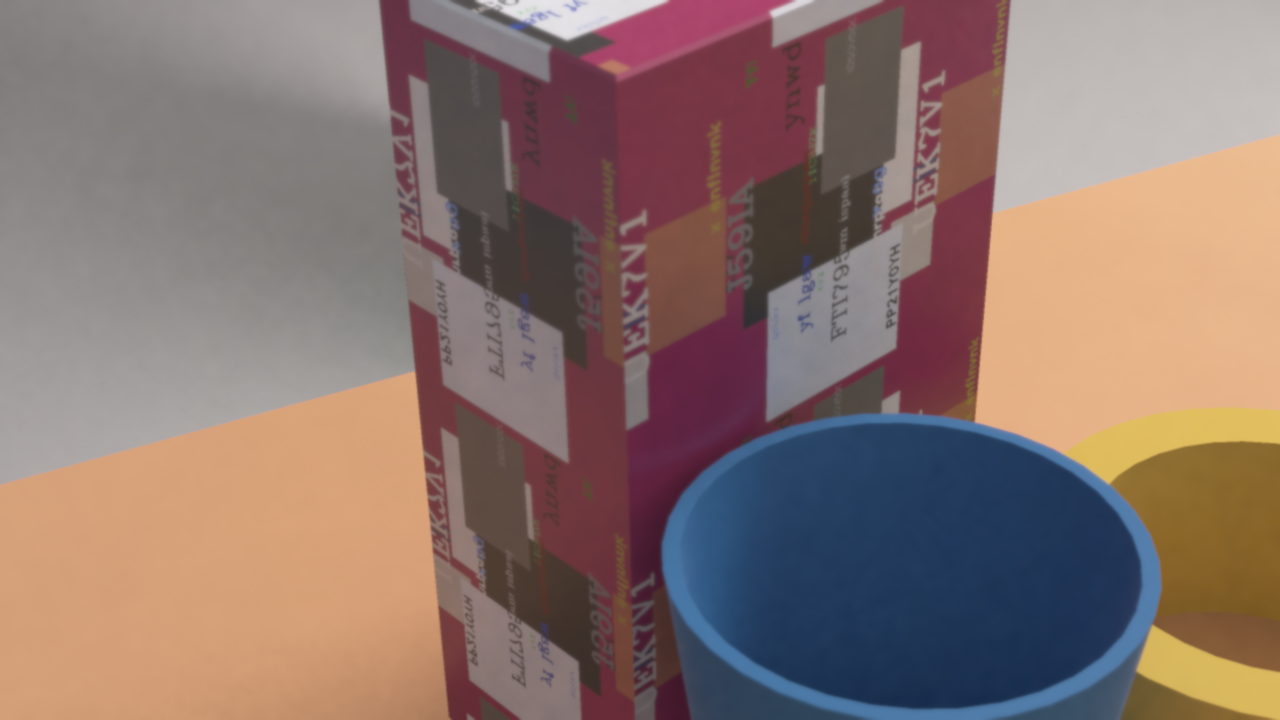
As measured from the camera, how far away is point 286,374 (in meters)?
1.806

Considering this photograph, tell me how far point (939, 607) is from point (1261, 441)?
0.099 meters

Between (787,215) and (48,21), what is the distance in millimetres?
2317

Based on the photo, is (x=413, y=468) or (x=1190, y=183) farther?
(x=1190, y=183)

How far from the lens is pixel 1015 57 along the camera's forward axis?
2.348 meters

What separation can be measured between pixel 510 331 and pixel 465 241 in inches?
0.70

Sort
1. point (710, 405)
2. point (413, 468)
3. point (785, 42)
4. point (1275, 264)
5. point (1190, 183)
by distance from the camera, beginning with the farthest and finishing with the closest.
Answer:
point (1190, 183) > point (1275, 264) > point (413, 468) > point (710, 405) > point (785, 42)

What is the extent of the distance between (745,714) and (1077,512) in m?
0.077

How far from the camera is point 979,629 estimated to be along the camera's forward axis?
37.8 centimetres

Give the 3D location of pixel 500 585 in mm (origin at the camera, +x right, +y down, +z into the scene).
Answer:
(-28, 44, 395)

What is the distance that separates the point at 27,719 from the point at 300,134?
182.4cm

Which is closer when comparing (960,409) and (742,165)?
(742,165)

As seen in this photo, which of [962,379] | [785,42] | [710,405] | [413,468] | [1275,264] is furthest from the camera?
[1275,264]

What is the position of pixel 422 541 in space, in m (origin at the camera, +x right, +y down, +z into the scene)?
(-0.053, 0.044, 0.489)

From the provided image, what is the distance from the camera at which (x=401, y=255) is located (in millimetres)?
1984

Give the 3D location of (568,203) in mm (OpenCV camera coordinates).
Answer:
(-12, -26, 327)

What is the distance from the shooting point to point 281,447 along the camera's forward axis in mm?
524

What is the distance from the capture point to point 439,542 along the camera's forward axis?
16.02 inches

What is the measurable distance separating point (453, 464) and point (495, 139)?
0.262 ft

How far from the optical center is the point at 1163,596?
457 mm

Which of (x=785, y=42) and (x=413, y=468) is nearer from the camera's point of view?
(x=785, y=42)

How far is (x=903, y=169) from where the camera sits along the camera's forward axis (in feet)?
1.202

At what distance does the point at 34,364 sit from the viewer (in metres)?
1.829
